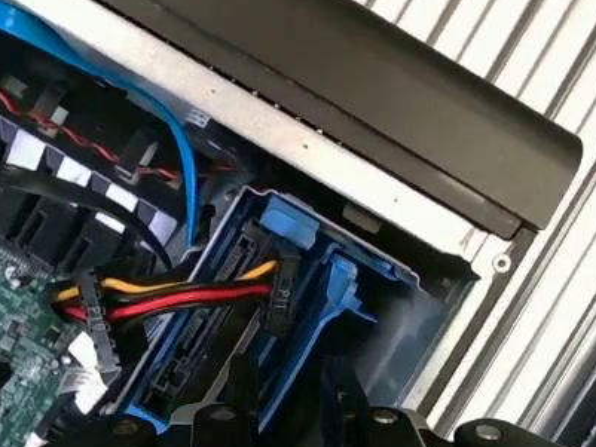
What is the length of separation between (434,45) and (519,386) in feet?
0.669

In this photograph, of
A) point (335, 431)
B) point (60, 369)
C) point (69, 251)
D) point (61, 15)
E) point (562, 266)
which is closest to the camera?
point (335, 431)

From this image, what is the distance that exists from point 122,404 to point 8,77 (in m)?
0.130

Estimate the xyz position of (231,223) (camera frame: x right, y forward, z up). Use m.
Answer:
(-0.020, 0.175, 0.000)

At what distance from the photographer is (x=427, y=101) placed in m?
0.159

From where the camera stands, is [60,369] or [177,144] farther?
[60,369]

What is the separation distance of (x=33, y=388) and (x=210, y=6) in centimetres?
24.2

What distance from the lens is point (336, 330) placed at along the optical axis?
218 millimetres

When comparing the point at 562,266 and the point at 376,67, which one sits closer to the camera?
the point at 376,67

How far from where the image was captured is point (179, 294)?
0.137m

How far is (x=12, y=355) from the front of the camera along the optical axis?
0.301 meters

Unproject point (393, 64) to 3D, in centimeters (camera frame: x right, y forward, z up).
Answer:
(2.5, 15.7, 4.2)

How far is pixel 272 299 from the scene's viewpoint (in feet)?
0.525

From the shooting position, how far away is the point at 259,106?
155 mm

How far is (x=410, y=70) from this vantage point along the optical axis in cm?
15.8

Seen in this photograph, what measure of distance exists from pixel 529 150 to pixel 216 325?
0.102m

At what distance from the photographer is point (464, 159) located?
160 millimetres

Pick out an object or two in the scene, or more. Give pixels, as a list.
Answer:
- drive carrier (358, 281)
